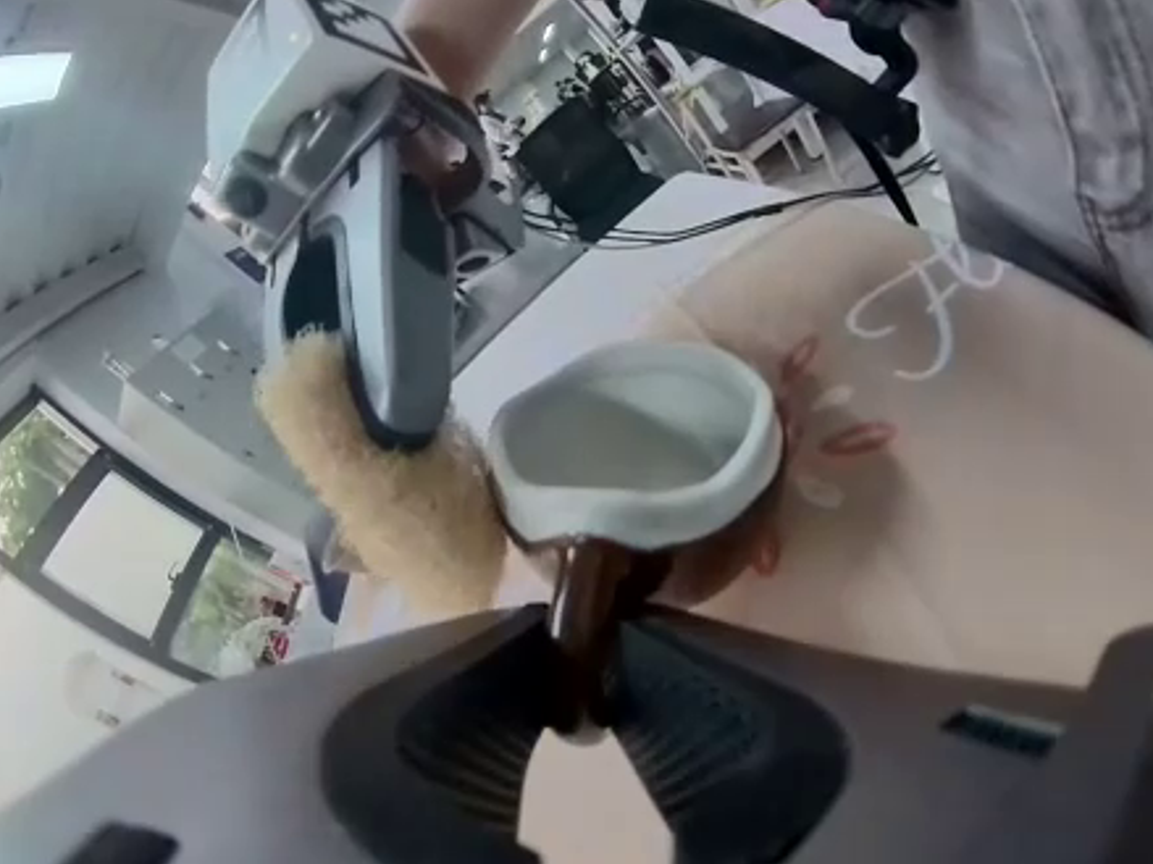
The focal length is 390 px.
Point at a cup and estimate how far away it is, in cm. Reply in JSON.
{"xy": [631, 471], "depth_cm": 13.5}
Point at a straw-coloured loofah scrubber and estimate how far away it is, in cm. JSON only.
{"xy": [416, 518], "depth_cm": 10.1}
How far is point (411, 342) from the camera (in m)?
0.106
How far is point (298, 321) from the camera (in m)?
0.137
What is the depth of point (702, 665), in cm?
6.6
